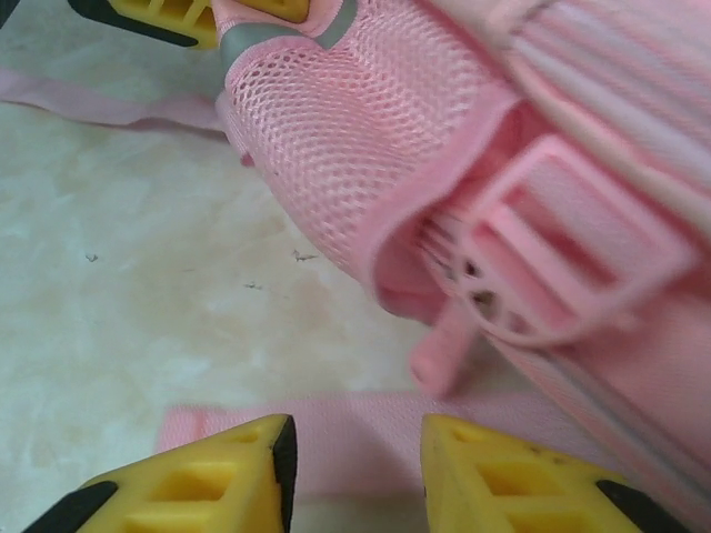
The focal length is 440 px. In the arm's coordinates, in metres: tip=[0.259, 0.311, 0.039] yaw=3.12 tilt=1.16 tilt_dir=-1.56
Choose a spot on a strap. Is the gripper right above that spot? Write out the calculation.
Strap: at (359, 438)
Going straight down, the gripper lands at: (365, 475)
Gap right in the picture ≈ -0.001 m
Gap up in the picture ≈ 0.009 m
Picture right, in the arm's axes = (cos(yaw), sin(yaw)) = (cos(3.12), sin(3.12)) = (-1.000, 0.022)
Picture up, in the arm's axes = (-sin(yaw), cos(yaw)) = (-0.022, -1.000)
Move = gap right × picture right + gap up × picture up = -0.001 × (-1.000, 0.022) + 0.009 × (-0.022, -1.000) = (0.001, -0.009) m
Goal = tip + move = (0.259, 0.311) + (0.001, -0.009) = (0.260, 0.302) m
Length of the move = √(0.001² + (-0.009)²) = 0.009 m
Lined up (within 0.02 m)? 0.009 < 0.02, so yes
